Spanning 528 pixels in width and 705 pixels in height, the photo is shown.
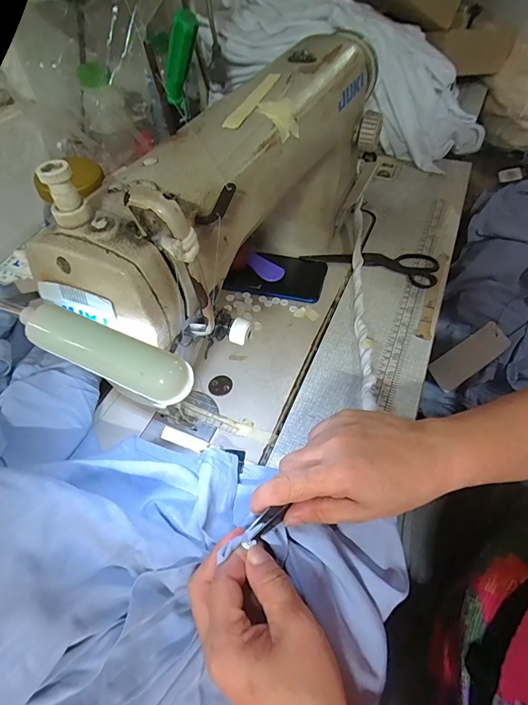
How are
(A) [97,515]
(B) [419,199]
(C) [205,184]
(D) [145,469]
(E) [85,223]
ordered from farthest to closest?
(B) [419,199] → (D) [145,469] → (A) [97,515] → (C) [205,184] → (E) [85,223]

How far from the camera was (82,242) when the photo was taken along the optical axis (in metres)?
0.20

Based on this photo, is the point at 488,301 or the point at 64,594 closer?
the point at 64,594

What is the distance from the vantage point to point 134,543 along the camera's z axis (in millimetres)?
260

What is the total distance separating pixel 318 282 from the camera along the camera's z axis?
505 mm

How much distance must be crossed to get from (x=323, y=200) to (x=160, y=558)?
1.295 ft

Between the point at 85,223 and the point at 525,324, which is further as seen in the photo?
the point at 525,324

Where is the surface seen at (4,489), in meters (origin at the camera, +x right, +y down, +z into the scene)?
(-0.175, 0.092, 0.265)

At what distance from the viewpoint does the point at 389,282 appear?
48.4cm

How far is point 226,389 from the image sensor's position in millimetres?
396

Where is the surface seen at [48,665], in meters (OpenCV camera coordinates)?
(-0.126, 0.182, 0.231)

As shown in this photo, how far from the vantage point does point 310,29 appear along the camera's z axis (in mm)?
570

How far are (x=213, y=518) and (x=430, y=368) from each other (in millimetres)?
455

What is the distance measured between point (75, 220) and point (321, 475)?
204 millimetres

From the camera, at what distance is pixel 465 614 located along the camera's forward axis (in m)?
0.32

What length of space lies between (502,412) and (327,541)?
0.17 meters

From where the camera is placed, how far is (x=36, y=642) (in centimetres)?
23.1

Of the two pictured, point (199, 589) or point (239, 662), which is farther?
point (199, 589)

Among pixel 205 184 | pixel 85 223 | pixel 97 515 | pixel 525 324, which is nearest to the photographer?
pixel 85 223

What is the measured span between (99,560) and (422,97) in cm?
78.0

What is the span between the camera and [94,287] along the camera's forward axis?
0.20 m

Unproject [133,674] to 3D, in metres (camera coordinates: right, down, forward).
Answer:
(-0.082, 0.203, 0.250)

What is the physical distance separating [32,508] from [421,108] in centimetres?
75.4
